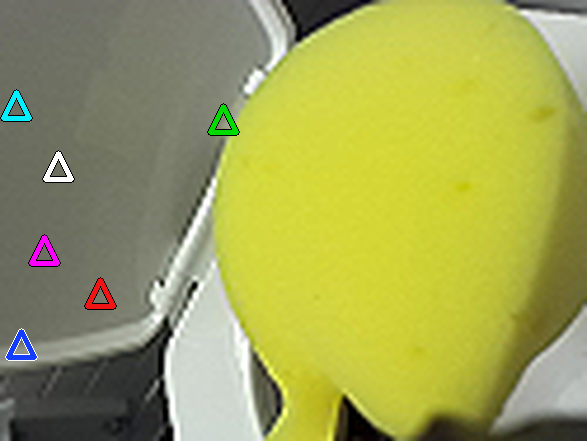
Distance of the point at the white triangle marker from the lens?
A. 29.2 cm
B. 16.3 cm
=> A.
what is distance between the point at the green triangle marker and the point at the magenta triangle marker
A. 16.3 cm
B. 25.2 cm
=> A.
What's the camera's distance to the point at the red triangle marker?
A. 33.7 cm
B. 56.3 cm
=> A.
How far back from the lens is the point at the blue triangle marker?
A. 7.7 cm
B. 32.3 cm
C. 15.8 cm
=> B.
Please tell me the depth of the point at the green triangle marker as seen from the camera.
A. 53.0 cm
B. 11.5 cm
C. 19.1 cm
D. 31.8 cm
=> D.
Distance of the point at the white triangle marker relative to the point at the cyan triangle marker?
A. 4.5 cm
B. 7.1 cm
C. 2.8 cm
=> A.
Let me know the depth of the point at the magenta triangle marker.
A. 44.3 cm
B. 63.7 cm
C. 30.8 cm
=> C.
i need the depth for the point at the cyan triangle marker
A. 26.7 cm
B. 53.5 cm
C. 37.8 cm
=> A.
